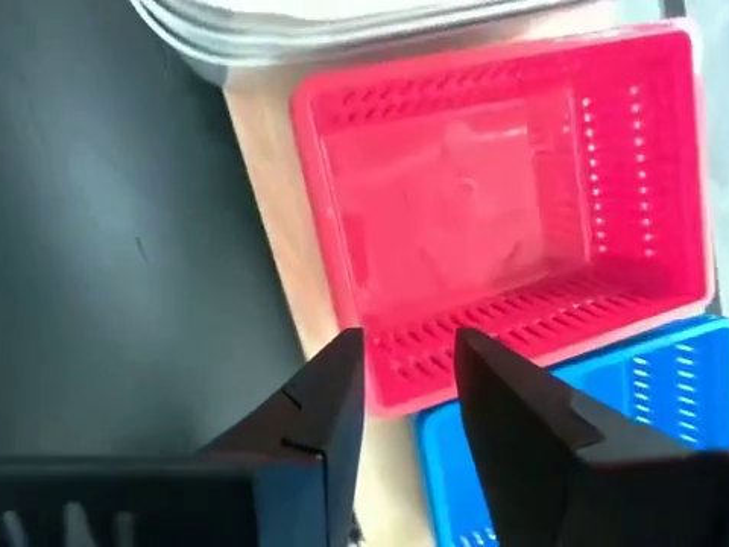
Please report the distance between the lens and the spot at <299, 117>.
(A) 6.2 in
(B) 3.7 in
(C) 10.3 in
A
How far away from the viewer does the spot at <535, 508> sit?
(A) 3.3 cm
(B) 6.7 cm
B
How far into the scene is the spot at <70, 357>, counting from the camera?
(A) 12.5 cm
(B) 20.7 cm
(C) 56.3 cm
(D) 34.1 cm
D
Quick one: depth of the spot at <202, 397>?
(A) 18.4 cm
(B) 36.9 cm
B
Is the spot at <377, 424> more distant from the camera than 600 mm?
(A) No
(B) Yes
A
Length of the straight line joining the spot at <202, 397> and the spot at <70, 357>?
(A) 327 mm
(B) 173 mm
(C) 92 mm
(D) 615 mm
C
